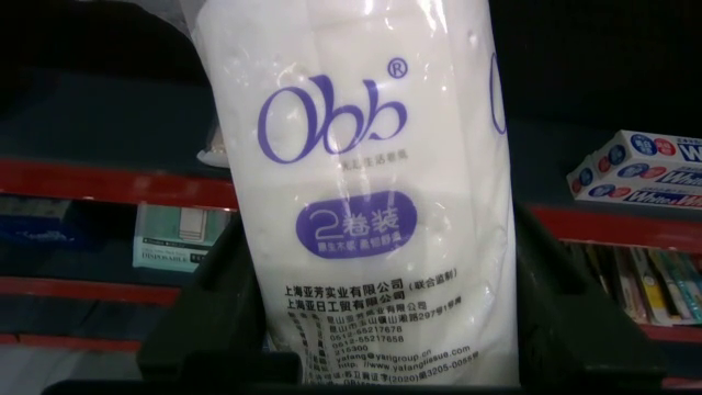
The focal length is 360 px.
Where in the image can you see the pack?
[373, 165]

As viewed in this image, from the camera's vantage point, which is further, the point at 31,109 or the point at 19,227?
the point at 19,227

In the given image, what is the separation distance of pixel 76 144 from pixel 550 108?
1.895 feet

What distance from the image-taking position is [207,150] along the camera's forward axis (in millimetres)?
377

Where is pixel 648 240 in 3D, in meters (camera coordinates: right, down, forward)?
(0.350, 0.044, 0.416)

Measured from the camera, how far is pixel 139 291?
71.8 centimetres

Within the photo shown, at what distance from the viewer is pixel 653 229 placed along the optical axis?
41.1cm

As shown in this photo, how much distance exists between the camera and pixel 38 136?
0.390 m

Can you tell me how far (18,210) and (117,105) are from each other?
40.9cm

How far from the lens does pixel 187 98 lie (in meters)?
0.436

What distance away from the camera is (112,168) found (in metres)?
0.372

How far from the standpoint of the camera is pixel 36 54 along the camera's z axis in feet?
1.460

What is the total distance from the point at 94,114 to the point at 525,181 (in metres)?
0.509

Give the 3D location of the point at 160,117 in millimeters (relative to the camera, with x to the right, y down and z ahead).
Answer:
(-221, -99, 415)

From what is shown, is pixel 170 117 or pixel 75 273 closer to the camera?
pixel 170 117

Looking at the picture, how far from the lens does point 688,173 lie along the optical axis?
0.351 metres

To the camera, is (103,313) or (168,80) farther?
(103,313)

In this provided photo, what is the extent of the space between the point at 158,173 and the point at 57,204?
1.407ft
